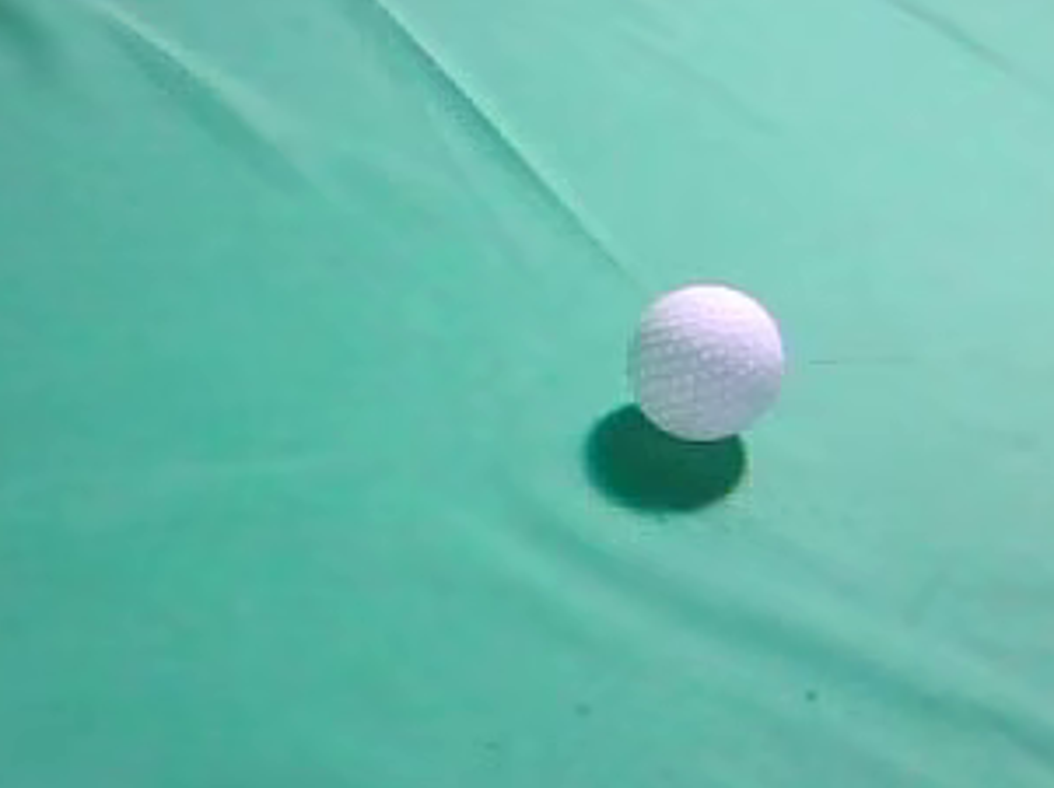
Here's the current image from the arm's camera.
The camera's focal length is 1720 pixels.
1. Should the operator aim the camera further left or right to push the ball out of the frame sooner? Return JSON.
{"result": "left"}
2. If the camera pans steadily, which direction, right or left, keeps the ball in view the longest? Return JSON.
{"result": "right"}
